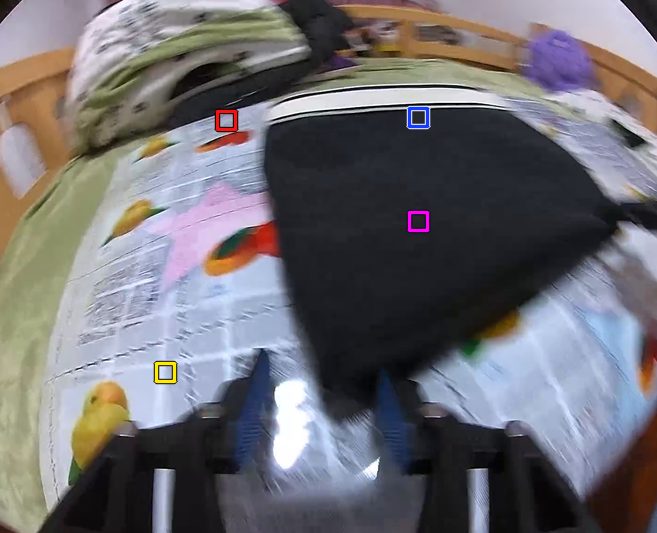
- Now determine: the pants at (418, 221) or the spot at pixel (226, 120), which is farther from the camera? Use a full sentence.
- For the pants at (418, 221) versus the spot at pixel (226, 120), the deeper object is the spot at pixel (226, 120).
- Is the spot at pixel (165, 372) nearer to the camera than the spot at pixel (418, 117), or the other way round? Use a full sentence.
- Of the spot at pixel (418, 117) and the spot at pixel (165, 372), nearest the camera position is the spot at pixel (165, 372).
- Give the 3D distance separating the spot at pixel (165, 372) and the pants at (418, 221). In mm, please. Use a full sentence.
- The pants at (418, 221) lie at a distance from the spot at pixel (165, 372) of about 172 mm.
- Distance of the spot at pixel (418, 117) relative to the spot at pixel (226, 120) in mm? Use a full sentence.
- The direct distance between the spot at pixel (226, 120) and the spot at pixel (418, 117) works out to 352 mm.
